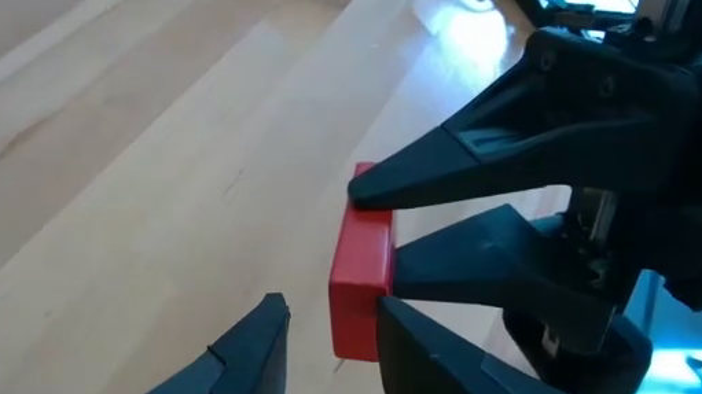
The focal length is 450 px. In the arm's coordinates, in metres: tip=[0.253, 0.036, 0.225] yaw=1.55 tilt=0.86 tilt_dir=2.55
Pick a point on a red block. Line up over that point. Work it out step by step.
Red block: at (360, 277)
Where the gripper would land: (122, 369)
Gap right in the image ~ 0.008 m
Gap up in the image ~ 0.010 m
Image right, in the arm's axes = (cos(yaw), sin(yaw)) = (cos(1.55), sin(1.55)) = (0.021, 1.000)
Image up, in the arm's axes = (-sin(yaw), cos(yaw)) = (-1.000, 0.021)
Move = gap right * image right + gap up * image up = 0.008 * (0.021, 1.000) + 0.010 * (-1.000, 0.021) = (-0.010, 0.008) m
Target = tip + move = (0.253, 0.036) + (-0.010, 0.008) = (0.243, 0.044) m
Length of the move = sqrt((-0.010)**2 + 0.008**2) = 0.013 m
Already lined up (within 0.02 m)? 0.013 < 0.02, so yes
